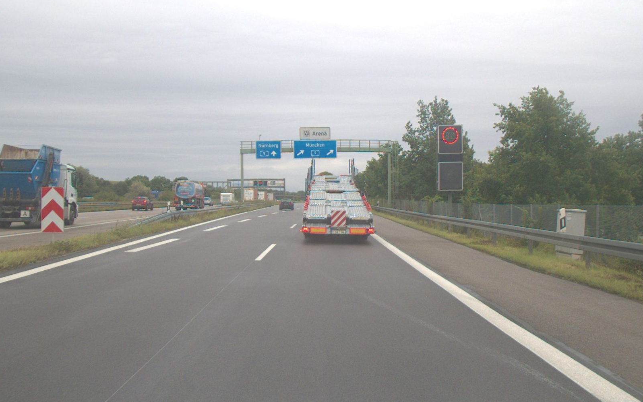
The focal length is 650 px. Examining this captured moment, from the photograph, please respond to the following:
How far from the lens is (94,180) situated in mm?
18308

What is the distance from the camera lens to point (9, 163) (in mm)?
29230

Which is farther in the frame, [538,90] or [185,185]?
[185,185]

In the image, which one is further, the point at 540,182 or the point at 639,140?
the point at 639,140

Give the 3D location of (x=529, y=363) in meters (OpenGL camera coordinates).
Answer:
(2.00, -1.49, -6.24)

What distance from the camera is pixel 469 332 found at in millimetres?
7785

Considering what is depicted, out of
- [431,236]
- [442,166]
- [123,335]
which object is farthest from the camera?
[442,166]

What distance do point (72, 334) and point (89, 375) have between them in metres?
1.74

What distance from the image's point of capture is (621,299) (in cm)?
1068

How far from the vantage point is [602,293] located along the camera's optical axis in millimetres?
11336

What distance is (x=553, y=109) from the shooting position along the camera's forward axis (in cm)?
4842

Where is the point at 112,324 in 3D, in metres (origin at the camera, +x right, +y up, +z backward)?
(-2.55, -1.43, -7.96)

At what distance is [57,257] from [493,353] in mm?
12780

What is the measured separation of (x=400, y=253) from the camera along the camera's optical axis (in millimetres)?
19054

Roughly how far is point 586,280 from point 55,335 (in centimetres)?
977

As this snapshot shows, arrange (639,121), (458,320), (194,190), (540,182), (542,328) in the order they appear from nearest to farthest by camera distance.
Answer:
(542,328) < (458,320) < (540,182) < (639,121) < (194,190)

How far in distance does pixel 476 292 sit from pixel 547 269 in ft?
14.8

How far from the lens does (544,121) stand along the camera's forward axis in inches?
1823

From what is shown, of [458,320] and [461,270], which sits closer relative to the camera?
[458,320]

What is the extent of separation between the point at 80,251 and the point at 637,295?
14.1 metres

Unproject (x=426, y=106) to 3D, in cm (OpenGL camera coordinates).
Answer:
(1121, 960, -6902)

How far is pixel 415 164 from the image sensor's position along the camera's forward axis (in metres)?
67.5

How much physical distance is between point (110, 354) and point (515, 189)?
42161mm
